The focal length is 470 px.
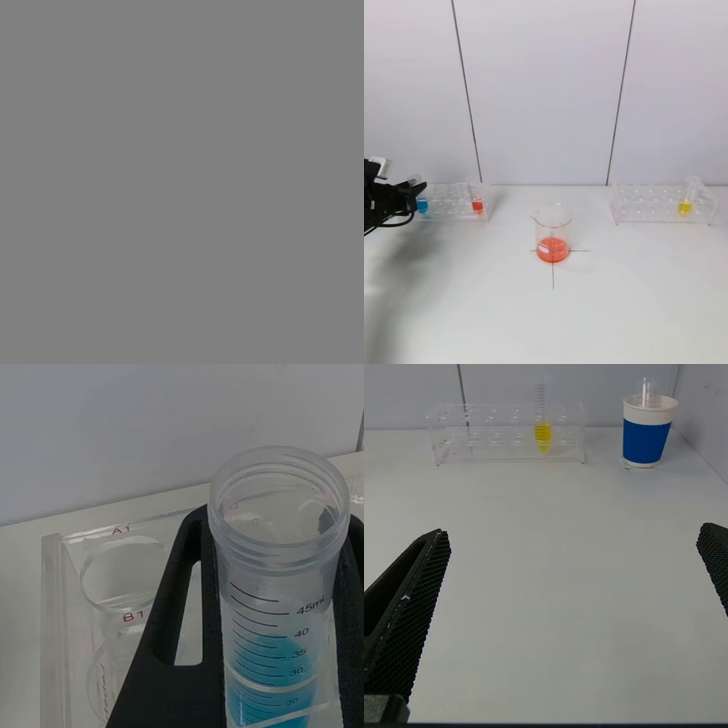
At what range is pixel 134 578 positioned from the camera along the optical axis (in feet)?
0.820

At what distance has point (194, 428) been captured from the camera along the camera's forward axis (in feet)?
0.854

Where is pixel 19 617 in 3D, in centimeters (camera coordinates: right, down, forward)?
(-8.4, 3.7, 25.8)

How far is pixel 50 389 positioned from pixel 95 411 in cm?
2.4

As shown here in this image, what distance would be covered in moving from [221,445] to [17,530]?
129 mm

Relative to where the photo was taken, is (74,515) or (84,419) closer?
(84,419)

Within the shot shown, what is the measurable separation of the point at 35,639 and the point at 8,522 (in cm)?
7.6

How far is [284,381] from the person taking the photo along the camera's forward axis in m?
0.249

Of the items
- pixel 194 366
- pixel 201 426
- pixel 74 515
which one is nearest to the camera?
pixel 194 366

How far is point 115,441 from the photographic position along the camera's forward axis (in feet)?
0.846

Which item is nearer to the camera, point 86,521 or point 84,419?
point 84,419

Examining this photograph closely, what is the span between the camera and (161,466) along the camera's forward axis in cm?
27.5

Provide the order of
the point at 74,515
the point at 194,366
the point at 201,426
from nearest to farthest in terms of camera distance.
1. the point at 194,366
2. the point at 201,426
3. the point at 74,515

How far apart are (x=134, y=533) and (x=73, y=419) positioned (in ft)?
0.226

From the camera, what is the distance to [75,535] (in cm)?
27.5

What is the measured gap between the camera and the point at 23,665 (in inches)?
9.42

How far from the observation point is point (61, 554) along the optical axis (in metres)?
0.268

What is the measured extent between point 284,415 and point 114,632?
15.1 cm

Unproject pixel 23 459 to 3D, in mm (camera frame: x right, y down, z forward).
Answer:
(-82, -46, 255)

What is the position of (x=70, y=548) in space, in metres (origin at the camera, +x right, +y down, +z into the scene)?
(-0.061, 0.001, 0.270)

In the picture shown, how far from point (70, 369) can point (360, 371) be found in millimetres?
155

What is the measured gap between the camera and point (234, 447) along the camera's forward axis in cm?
27.5
